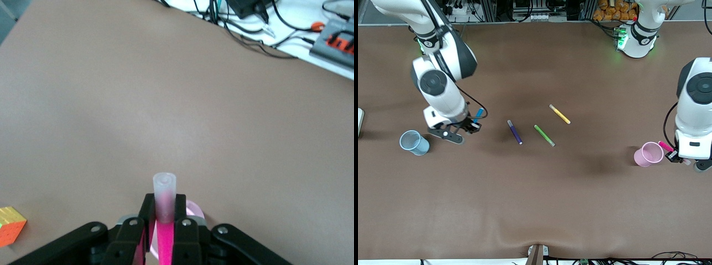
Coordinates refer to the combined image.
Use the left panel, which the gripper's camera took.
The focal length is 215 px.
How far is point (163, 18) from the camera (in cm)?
52.4
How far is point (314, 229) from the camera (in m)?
0.38
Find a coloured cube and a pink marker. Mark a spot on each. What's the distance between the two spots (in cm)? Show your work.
Coloured cube: at (11, 224), depth ≈ 46.3 cm
Pink marker: at (165, 218), depth ≈ 15.4 cm
Difference across the image ≈ 37.8 cm
Depth difference = 46.3 - 15.4 = 30.9 cm
Straight-line distance = √(difference across the image² + depth difference²) = √(37.8² + 30.9²) = 48.8 cm
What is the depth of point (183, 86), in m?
0.48
